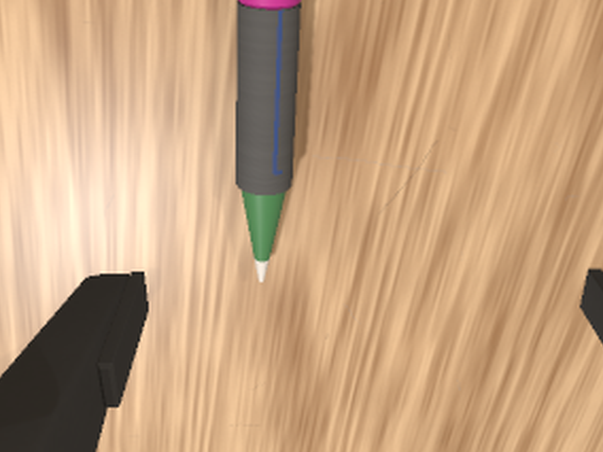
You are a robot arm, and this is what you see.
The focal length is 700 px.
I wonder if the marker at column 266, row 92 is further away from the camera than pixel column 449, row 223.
No.

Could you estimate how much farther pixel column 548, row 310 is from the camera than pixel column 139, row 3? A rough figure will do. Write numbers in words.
Fifty-nine millimetres.

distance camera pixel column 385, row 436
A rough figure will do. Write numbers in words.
Three hundred millimetres.

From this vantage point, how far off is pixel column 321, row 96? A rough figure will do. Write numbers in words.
Two hundred twenty-one millimetres.

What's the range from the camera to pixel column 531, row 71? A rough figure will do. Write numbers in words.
Two hundred sixteen millimetres.

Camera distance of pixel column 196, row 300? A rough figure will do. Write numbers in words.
Two hundred sixty-three millimetres.

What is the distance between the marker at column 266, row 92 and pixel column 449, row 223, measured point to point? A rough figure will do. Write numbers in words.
Eighty-five millimetres.

